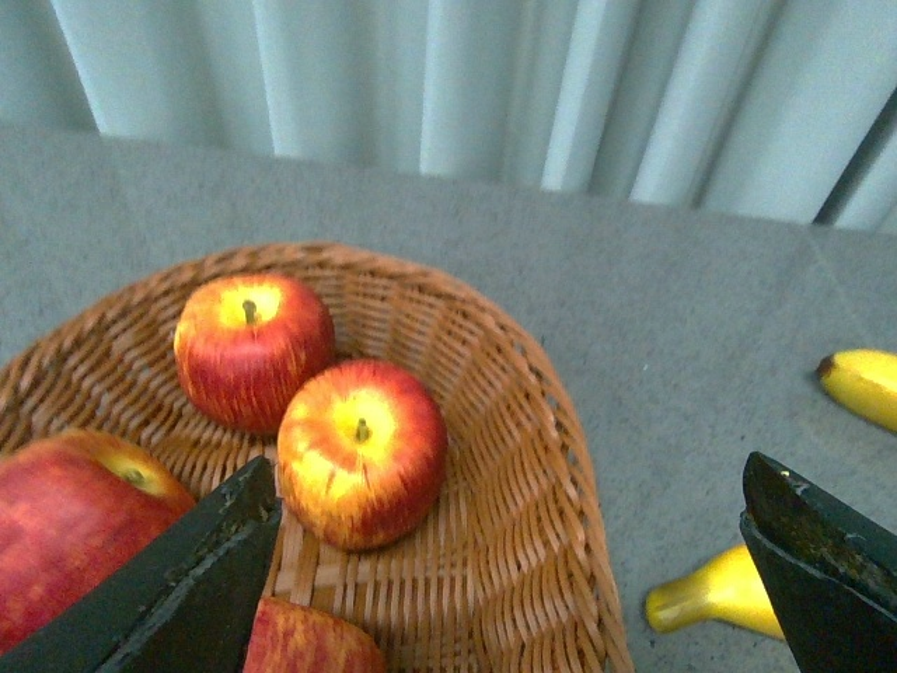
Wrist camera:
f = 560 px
**Give your best guess for how wide the apples is. In centimeters, please.**
approx. 6.3 centimeters

**Estimate the distance between the camera and the apples. In centimeters, please.**
approx. 20.3 centimeters

